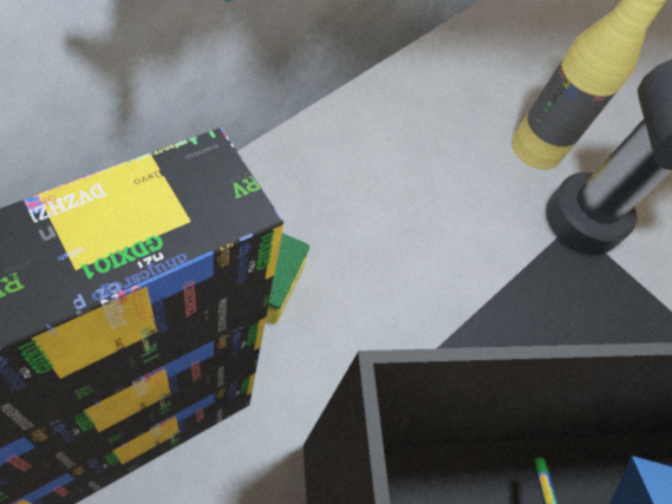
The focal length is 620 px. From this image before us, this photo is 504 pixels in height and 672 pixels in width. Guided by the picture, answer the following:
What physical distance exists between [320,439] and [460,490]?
152mm

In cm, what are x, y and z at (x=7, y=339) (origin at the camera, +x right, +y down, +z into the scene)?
(-11.3, 3.0, 21.0)

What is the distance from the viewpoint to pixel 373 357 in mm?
302

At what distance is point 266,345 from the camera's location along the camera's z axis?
1.726 ft

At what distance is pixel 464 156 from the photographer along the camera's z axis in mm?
668

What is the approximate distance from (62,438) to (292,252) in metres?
0.257

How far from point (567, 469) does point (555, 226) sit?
0.237 meters

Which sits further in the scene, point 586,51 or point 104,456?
point 586,51

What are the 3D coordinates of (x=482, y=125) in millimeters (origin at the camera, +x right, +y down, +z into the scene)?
(164, -141, 695)

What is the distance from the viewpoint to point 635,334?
1.952ft

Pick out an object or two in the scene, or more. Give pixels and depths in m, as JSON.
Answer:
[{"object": "box", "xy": [100, 328], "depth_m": 0.239}, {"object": "bottle", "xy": [591, 74], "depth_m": 0.563}]

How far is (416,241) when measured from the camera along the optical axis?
1.982ft

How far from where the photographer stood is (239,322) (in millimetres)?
322

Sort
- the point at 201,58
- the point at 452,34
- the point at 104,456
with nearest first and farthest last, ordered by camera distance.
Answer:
the point at 104,456
the point at 201,58
the point at 452,34

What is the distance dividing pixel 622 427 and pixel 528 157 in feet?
0.970

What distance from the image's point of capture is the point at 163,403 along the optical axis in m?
0.363

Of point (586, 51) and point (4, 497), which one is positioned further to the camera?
point (586, 51)

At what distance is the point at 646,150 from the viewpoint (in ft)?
1.723
